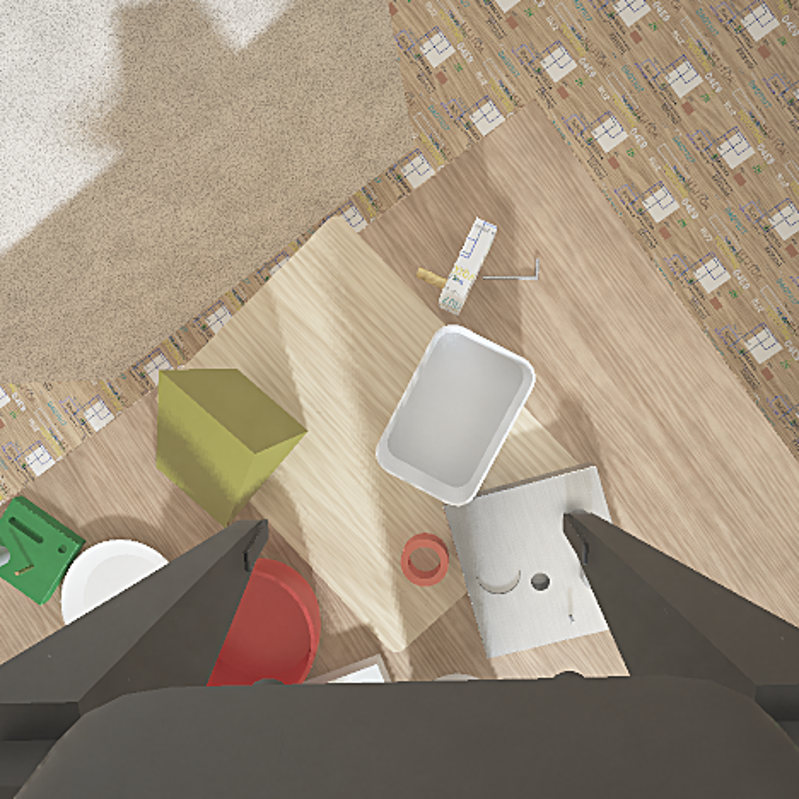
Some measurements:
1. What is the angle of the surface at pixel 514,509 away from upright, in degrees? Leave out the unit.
90
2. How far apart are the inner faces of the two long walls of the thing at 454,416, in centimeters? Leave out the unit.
9.3
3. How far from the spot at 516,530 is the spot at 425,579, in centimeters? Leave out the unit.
10.2
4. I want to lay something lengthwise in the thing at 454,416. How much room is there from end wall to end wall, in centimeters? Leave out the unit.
14.0
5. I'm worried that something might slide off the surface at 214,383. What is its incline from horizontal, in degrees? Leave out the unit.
90
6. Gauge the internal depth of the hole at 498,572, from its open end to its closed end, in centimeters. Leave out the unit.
0.3
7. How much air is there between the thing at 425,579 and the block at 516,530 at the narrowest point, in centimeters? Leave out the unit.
1.0
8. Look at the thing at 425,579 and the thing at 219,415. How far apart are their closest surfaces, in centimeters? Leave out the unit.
15.0
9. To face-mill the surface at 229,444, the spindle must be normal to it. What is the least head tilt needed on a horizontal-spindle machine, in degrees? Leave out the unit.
46
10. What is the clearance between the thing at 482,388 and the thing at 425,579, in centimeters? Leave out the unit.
5.1
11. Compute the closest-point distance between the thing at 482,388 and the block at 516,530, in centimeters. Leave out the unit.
0.8
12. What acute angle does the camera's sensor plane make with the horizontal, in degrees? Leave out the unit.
7
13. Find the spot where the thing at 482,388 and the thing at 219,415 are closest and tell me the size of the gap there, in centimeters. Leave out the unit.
8.0
